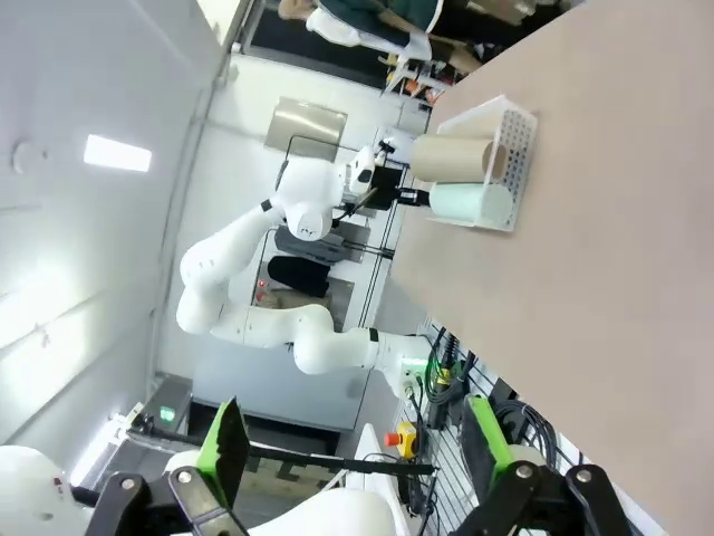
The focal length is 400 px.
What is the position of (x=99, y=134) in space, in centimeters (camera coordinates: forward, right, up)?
(219.3, -175.3, 100.6)

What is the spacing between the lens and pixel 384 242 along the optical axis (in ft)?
14.427

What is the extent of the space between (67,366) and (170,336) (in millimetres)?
1943

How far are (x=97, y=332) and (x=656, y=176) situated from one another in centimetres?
343.6

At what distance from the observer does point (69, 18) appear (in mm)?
1413

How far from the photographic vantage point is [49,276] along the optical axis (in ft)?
6.541

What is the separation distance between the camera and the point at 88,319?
2568 mm

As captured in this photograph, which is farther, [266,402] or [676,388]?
[266,402]

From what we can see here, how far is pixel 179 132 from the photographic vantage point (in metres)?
3.476

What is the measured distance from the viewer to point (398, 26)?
1881 mm

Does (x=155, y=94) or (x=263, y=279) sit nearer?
(x=155, y=94)

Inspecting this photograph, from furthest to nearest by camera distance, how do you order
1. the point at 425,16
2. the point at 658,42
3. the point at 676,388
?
the point at 425,16
the point at 658,42
the point at 676,388

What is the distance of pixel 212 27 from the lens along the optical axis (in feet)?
11.008

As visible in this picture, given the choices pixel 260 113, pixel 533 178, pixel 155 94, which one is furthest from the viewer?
pixel 260 113

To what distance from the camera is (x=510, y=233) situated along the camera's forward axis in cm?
60.0

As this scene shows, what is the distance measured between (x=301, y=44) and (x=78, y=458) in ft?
15.100

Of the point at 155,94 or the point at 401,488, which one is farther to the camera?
the point at 155,94

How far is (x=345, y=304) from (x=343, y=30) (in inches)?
119.41

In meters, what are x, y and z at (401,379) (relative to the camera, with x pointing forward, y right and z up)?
(1.098, 0.114, -0.264)

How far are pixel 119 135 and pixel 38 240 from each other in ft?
3.450

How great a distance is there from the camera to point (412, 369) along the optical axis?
42.90 inches

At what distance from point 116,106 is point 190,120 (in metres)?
1.509

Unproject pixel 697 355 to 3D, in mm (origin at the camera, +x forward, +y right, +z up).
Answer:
(242, 274, -58)
